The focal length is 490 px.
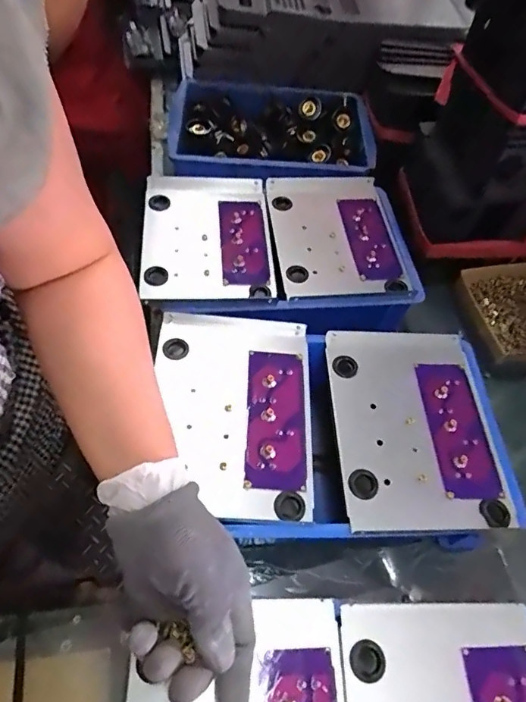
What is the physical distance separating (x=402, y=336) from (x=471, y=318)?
6.04 inches

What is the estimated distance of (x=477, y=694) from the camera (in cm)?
34.6

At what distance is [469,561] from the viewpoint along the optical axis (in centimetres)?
47.6

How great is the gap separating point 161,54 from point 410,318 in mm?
692

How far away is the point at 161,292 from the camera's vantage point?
0.524 meters

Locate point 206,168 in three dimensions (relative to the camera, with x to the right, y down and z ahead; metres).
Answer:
(-0.076, -0.247, 0.658)

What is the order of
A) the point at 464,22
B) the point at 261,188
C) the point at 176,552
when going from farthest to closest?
the point at 464,22 > the point at 261,188 > the point at 176,552

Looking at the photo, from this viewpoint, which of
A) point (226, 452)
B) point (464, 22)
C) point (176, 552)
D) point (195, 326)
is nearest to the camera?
point (176, 552)

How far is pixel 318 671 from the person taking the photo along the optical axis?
1.134ft

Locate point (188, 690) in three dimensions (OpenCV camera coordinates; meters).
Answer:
(-0.046, 0.210, 0.300)

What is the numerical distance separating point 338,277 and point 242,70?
1.392 ft

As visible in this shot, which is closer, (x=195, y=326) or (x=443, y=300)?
(x=195, y=326)

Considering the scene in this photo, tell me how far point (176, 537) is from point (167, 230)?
0.381 m

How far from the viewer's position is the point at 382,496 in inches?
16.46

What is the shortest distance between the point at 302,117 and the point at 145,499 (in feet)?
2.192

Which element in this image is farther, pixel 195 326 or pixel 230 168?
pixel 230 168

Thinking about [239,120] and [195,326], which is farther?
[239,120]

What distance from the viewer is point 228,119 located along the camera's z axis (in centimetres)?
76.5

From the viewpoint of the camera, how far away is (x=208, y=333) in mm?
488

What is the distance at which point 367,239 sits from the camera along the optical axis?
59.3 centimetres

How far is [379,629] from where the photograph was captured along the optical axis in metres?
0.361

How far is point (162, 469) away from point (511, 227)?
19.84 inches

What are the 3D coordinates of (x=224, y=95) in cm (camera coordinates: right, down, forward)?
(-6.0, -39.9, 76.0)
